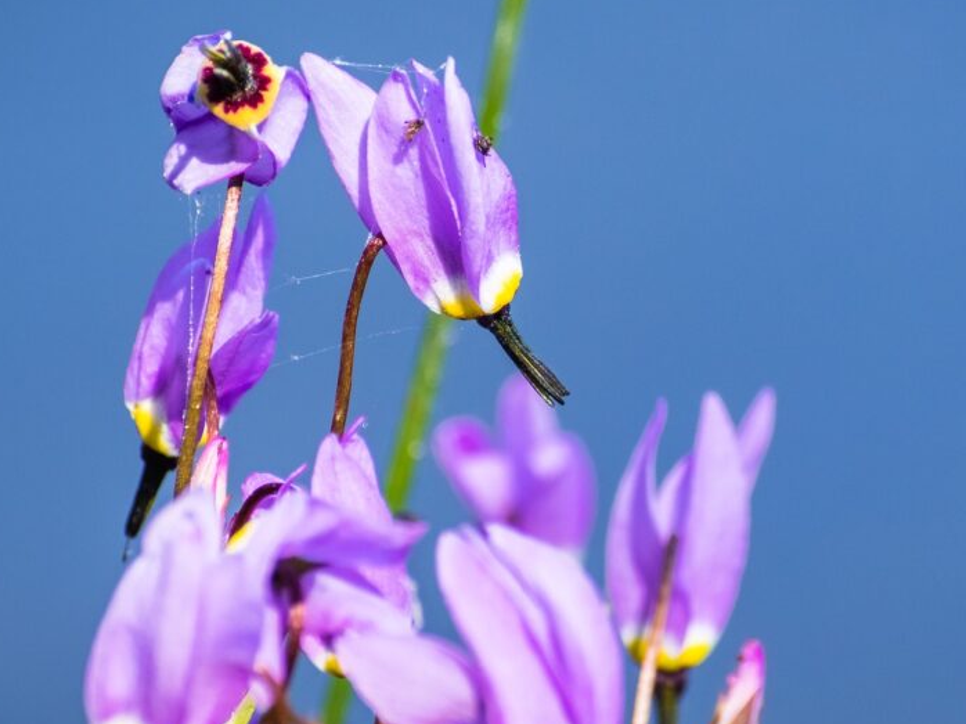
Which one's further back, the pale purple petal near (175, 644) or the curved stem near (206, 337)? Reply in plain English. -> The curved stem, I'd say.
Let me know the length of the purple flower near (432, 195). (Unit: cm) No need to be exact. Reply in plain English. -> I'd say 3 cm.
